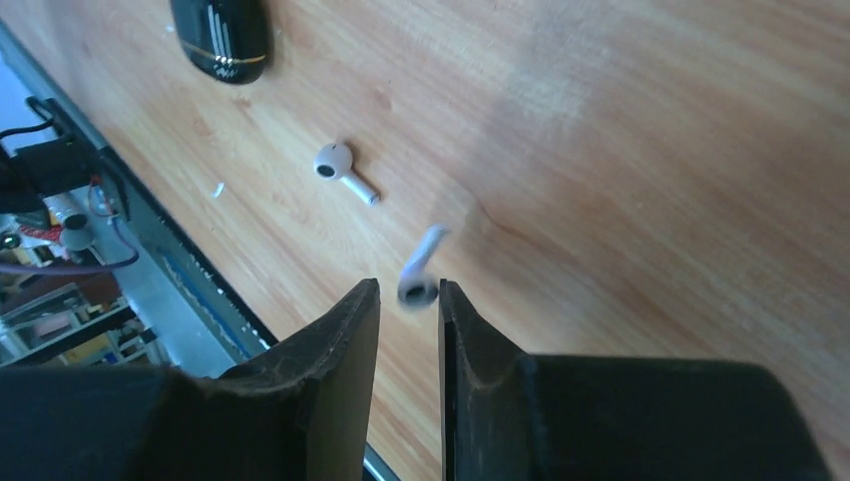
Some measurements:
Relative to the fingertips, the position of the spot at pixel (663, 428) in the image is lower.
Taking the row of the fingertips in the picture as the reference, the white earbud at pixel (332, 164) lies above it.
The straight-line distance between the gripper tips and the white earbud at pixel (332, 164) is 6.1 cm.
